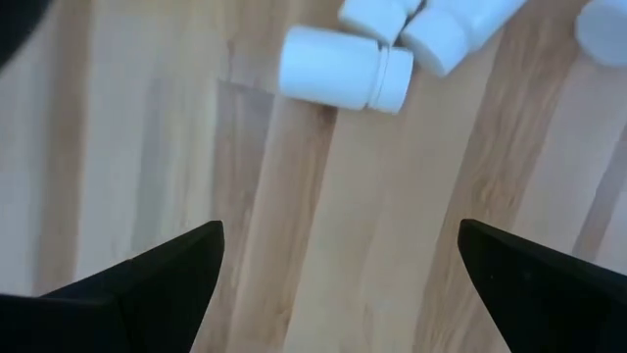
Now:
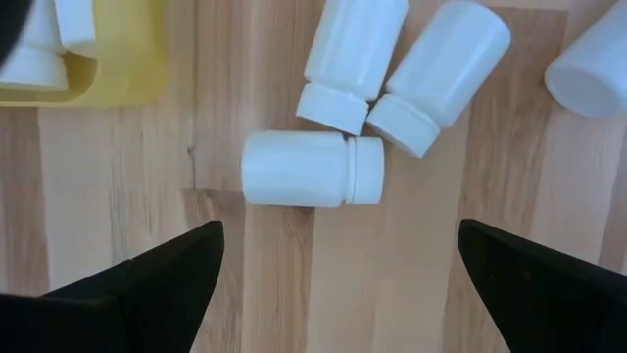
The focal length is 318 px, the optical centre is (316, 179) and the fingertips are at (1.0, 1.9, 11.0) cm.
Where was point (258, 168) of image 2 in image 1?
[296, 59]
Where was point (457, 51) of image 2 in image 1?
out of view
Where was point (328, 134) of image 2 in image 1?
[365, 39]
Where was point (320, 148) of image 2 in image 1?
[355, 51]
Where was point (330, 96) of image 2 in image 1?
out of view
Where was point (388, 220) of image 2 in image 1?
[404, 133]
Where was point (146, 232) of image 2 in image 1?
[177, 119]
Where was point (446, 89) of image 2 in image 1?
[483, 6]
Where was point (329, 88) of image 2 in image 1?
out of view
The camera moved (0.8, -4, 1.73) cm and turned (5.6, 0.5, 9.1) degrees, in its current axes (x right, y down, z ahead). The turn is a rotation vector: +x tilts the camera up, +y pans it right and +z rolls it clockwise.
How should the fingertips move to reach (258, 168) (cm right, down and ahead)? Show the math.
In image 1: (296, 59)
Lens distortion: small
With the camera's turn undone = (296, 59) rotated by (-5.6, -0.5, -9.1) degrees = (278, 98)
Parallax in y = 98 - 168 = -70 px
Pixels from centre = 98 - 179 = -81 px
Depth = (focal length · move down - pixels from centre · move ahead) / parallax = (318 · (-4) - (-81) · 1.73) / (-70) = (-1272 - (-140.13)) / (-70) = -1131.87 / (-70) = 16.2 cm
Right of the camera = (x - centre x) · depth / focal length = (258 - 316) · 16.2 / 318 = -3.0 cm
Down from the camera = (y - centre y) · depth / focal length = (168 - 179) · 16.2 / 318 = -0.6 cm
Offset = (right, down, depth) - fingertips = (-3.0, -0.6, 16.2) - (1.0, 1.9, 11.0) = (-4.0, -2.5, 5.2) cm
Between the fingers? no
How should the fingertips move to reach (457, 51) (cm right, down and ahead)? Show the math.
In image 1: out of view, so can't triangulate
Depth ≈ 14.8 cm
Right of the camera = (x - centre x) · depth / focal length = (457 - 316) · 14.8 / 318 = 6.6 cm
Down from the camera = (y - centre y) · depth / focal length = (51 - 179) · 14.8 / 318 = -6.0 cm
Offset = (right, down, depth) - fingertips = (6.6, -6.0, 14.8) - (1.0, 1.9, 11.0) = (5.6, -7.9, 3.8) cm
Between the fingers? no
